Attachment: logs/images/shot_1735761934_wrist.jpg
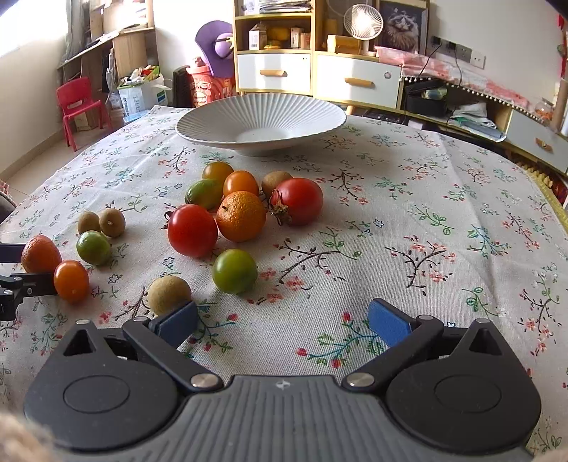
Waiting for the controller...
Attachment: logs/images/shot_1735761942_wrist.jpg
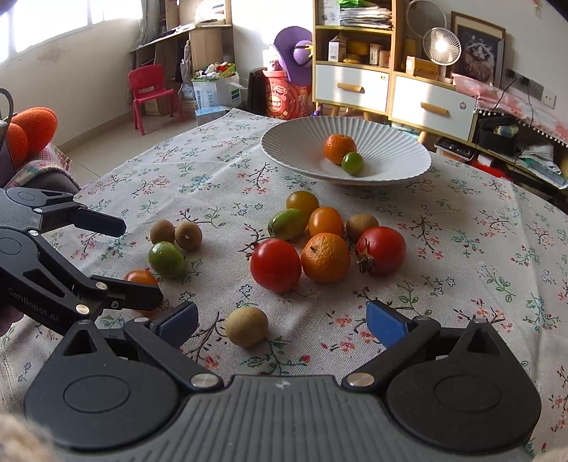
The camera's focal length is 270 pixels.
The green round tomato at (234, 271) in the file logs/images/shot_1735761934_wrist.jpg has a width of 1.1 in.
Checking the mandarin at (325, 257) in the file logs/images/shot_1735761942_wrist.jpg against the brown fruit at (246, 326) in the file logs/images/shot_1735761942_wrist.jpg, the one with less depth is the brown fruit.
